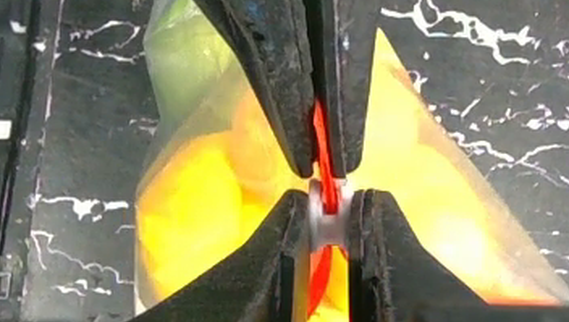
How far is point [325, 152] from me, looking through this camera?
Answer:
About 0.14m.
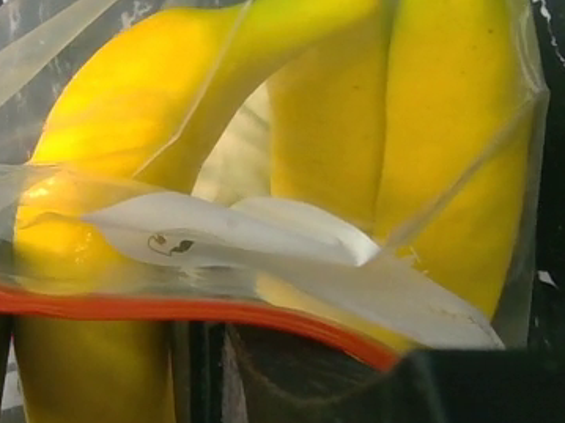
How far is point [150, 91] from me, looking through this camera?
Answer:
About 0.13m.
